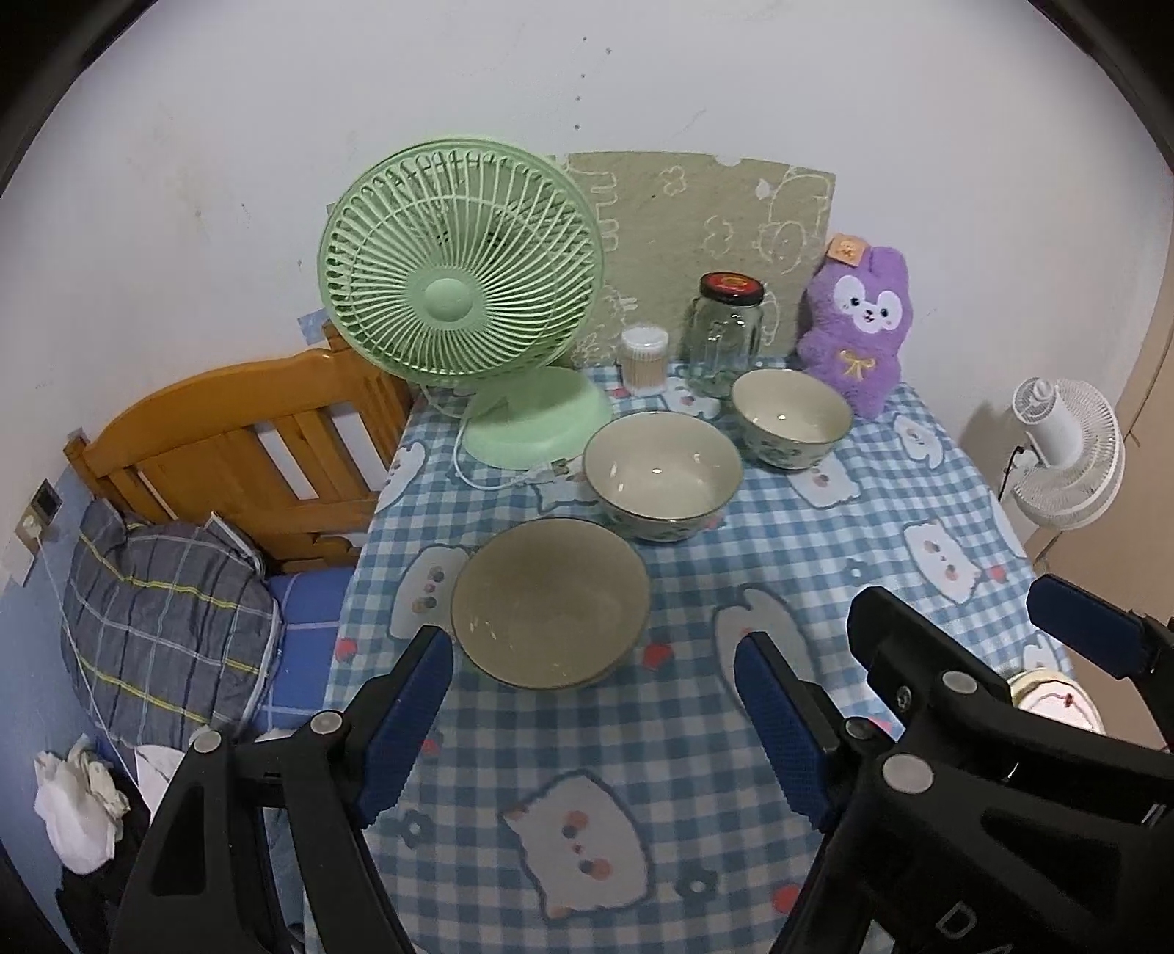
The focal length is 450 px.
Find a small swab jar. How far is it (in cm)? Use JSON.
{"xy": [644, 360], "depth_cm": 48.2}
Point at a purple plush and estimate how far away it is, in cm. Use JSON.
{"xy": [859, 331], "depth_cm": 42.2}
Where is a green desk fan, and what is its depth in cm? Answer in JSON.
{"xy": [463, 294], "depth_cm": 26.7}
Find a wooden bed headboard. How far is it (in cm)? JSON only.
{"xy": [243, 448], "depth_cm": 57.9}
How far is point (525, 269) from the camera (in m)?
0.261
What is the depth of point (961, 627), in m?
0.293
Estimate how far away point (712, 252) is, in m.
0.454
